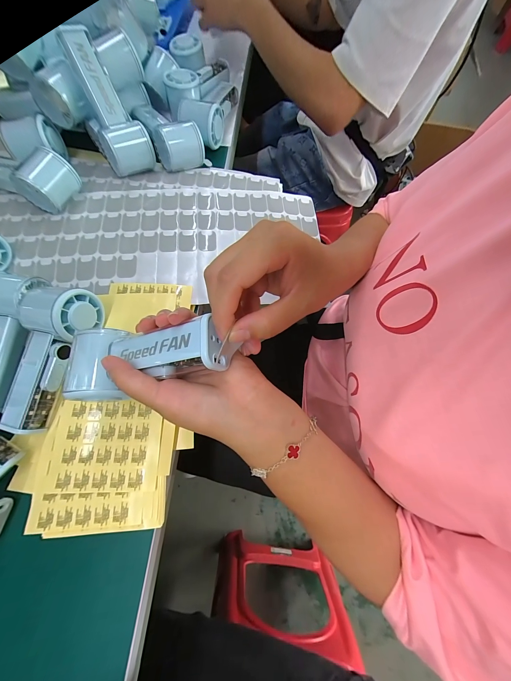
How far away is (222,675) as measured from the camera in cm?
34.5

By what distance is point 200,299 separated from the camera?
12.66 inches

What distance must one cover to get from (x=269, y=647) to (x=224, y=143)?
0.818 m

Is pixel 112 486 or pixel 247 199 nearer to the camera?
pixel 112 486

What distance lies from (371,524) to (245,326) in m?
0.187

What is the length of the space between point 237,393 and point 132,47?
1.738 ft

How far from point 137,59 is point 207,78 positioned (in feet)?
0.382

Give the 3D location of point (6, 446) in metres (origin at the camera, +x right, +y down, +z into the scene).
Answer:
(-0.251, 0.107, 0.252)

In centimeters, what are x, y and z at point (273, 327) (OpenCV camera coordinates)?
(1.2, -0.9, 16.8)

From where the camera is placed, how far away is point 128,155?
36.4cm

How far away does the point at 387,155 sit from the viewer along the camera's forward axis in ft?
2.017

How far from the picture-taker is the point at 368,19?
34.0 centimetres

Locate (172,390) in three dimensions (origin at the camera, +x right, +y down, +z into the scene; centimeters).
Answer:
(-5.8, 3.5, 17.5)

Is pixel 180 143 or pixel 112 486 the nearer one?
pixel 112 486

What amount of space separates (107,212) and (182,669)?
65.1cm

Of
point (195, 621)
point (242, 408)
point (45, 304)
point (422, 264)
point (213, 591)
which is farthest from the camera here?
point (213, 591)

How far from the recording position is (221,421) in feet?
0.536

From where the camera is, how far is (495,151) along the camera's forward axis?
174 mm

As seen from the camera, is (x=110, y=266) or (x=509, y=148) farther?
(x=110, y=266)

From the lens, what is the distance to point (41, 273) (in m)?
0.328

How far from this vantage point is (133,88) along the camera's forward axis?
0.409m

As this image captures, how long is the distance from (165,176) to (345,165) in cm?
45.4

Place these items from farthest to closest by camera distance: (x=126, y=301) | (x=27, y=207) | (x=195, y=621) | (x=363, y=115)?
(x=363, y=115), (x=195, y=621), (x=27, y=207), (x=126, y=301)
